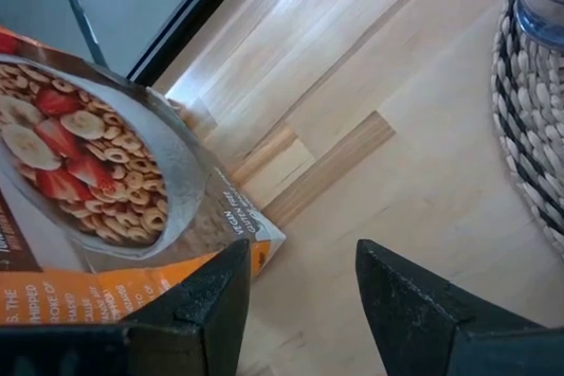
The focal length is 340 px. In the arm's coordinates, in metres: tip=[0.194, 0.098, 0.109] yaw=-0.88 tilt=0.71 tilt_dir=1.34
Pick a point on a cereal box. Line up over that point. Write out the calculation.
Cereal box: at (57, 201)
Going straight down, the gripper lands at: (378, 258)
Gap right in the picture ≈ -0.111 m
Gap up in the picture ≈ 0.023 m
Picture right, in the arm's axes = (cos(yaw), sin(yaw)) = (cos(-0.88), sin(-0.88)) = (0.637, -0.771)
Picture up, in the arm's axes = (-sin(yaw), cos(yaw)) = (0.771, 0.637)
Move = gap right * picture right + gap up * picture up = -0.111 * (0.637, -0.771) + 0.023 * (0.771, 0.637) = (-0.053, 0.100) m
New position = tip + move = (0.194, 0.098) + (-0.053, 0.100) = (0.141, 0.198) m
Distance to move = sqrt((-0.053)^2 + 0.100^2) = 0.113 m
Lined up before the move (within 0.02 m)? 0.113 >= 0.02, so no
